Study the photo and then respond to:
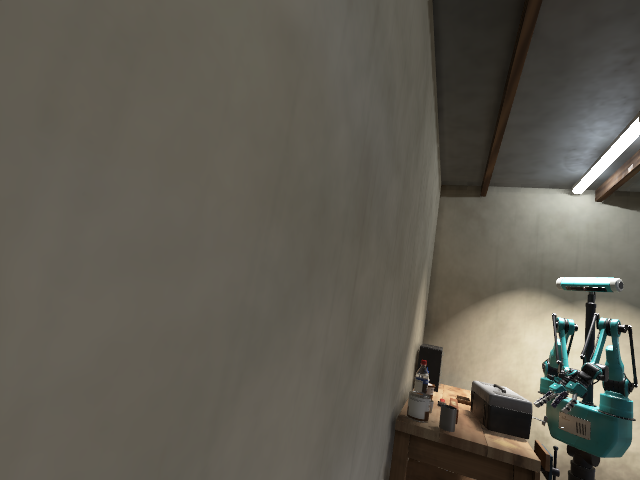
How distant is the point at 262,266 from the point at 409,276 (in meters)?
1.469

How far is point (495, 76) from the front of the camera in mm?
1937

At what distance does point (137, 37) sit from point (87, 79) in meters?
0.051

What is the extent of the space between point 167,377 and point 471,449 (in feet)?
5.527

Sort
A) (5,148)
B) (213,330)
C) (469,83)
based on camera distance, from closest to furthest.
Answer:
(5,148) < (213,330) < (469,83)

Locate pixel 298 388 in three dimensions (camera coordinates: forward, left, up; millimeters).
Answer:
(544, 34, -234)

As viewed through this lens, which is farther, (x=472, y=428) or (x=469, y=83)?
(x=469, y=83)

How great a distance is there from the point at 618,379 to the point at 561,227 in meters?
1.512

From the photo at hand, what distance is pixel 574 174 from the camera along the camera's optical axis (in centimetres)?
286.3

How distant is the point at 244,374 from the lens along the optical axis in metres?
0.392

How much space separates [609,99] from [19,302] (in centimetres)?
265.8

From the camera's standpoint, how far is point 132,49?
22.6cm

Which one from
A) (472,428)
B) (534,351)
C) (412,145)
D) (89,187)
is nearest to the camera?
(89,187)

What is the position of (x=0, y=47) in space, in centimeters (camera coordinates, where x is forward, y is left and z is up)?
(16.3, 15.1, 9.1)

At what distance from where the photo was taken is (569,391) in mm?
1779

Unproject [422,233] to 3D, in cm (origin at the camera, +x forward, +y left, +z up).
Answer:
(218.9, -65.0, 4.1)

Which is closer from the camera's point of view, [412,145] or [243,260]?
[243,260]

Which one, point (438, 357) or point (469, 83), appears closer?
point (469, 83)

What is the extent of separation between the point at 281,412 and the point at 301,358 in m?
0.082

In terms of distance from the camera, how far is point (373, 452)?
4.158ft

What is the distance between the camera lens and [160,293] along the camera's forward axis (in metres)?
0.267

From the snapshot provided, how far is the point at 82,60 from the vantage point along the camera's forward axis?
19.8 centimetres

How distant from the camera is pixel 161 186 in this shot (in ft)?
0.847
